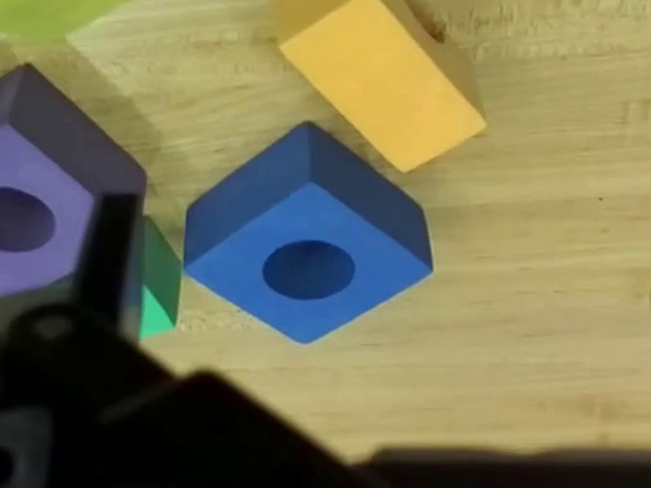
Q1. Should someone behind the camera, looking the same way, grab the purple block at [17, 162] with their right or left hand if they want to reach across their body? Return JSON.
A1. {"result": "right"}

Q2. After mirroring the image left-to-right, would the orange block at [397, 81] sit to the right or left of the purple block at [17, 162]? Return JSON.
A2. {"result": "left"}

